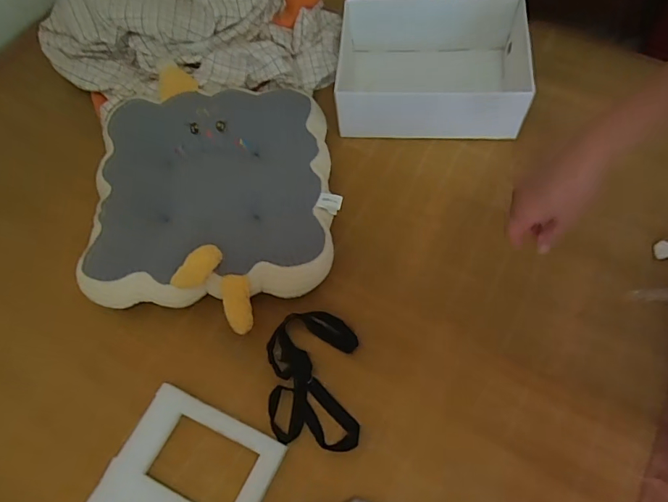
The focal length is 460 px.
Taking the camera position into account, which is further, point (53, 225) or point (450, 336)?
point (53, 225)

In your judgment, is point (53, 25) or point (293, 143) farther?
point (53, 25)

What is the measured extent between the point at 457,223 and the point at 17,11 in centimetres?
177.3

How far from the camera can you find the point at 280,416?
658 millimetres

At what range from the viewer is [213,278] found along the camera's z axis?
0.716 m

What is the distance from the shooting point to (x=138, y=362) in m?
0.717

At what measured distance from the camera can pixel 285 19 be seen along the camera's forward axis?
3.241 feet

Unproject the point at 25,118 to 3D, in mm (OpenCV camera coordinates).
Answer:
(-644, -276, 960)

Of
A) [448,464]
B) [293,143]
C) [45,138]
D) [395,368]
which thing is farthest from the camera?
[45,138]

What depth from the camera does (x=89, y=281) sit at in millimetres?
699

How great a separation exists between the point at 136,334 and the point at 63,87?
62.3 cm

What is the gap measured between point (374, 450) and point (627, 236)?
0.532 metres

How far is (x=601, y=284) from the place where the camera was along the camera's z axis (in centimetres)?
73.9

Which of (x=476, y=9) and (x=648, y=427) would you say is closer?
(x=648, y=427)

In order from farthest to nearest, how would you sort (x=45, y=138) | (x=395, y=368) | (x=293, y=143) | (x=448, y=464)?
(x=45, y=138) > (x=293, y=143) > (x=395, y=368) > (x=448, y=464)

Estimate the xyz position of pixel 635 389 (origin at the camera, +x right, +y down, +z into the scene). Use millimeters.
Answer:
(434, 200, 662)

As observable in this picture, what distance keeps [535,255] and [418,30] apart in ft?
1.707

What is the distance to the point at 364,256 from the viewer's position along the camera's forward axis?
0.777 metres

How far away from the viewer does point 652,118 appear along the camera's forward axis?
0.397 meters

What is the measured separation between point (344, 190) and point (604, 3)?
1079 millimetres

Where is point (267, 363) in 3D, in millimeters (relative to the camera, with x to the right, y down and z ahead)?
(-101, 170, 698)

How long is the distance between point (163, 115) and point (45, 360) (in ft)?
1.504

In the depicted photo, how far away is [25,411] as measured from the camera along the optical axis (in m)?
0.709
